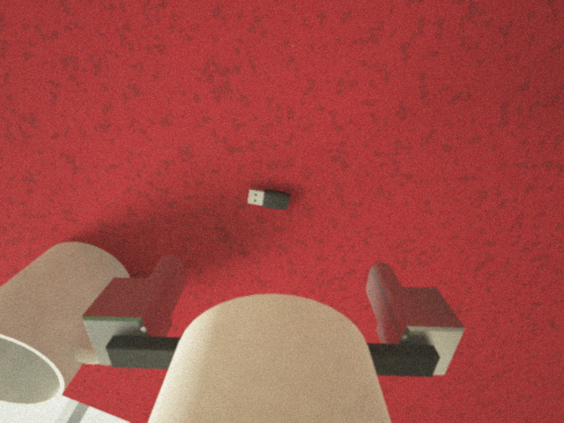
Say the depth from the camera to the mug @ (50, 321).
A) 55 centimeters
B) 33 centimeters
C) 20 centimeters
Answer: C)
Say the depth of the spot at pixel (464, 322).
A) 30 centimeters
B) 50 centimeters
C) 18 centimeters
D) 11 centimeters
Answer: A)
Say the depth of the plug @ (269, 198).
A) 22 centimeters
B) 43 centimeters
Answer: A)
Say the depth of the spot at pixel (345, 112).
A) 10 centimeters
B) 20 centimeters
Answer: B)
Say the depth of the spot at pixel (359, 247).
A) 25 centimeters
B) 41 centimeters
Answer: A)
